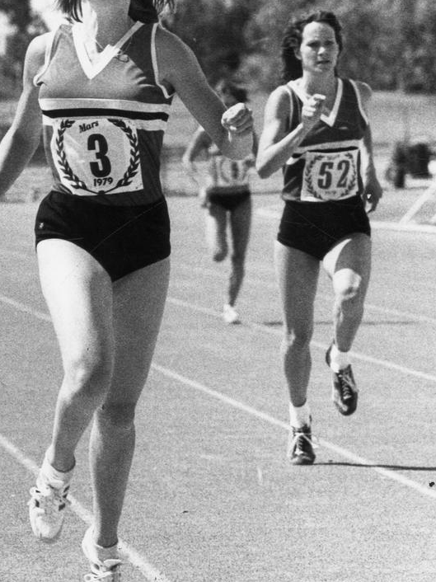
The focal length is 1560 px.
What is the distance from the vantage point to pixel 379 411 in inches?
355

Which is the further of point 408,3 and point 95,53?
point 408,3

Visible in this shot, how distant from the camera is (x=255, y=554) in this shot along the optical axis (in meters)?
5.69

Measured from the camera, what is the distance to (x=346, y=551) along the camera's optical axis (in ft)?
18.7

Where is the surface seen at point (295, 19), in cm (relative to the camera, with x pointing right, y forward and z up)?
(39, 781, 136)

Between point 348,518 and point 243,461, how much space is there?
1.32 m

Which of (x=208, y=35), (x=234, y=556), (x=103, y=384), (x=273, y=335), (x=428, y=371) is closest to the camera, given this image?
(x=103, y=384)

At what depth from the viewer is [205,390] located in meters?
9.92

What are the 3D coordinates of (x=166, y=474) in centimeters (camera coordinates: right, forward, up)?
(-24, 722, -85)

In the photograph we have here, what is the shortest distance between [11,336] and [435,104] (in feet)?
221

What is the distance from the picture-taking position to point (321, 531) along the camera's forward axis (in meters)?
6.06

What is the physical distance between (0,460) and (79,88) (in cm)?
325

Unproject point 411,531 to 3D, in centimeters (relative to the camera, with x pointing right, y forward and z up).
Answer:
(75, 603, -93)

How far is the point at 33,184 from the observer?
156 feet

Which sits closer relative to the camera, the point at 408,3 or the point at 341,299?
the point at 341,299

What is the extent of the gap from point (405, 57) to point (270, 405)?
224 ft

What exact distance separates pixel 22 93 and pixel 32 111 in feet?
0.23

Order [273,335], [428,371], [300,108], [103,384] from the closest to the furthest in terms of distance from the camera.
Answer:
[103,384]
[300,108]
[428,371]
[273,335]

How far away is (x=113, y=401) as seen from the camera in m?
4.89

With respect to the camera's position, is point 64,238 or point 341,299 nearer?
point 64,238

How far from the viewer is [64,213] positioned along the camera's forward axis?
191 inches

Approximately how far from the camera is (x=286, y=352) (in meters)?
7.63

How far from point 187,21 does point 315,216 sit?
51.7 meters
